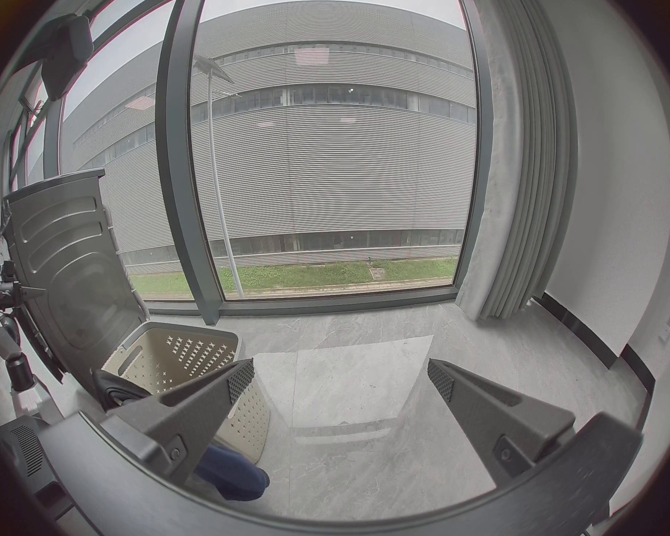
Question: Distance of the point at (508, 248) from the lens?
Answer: 66.1 cm

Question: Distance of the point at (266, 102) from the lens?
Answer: 61.3 cm

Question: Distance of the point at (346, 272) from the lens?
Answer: 100.7 cm

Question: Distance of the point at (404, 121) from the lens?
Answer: 69.4 cm

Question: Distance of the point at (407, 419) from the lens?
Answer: 48.8 cm

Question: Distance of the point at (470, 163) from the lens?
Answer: 79.0 cm

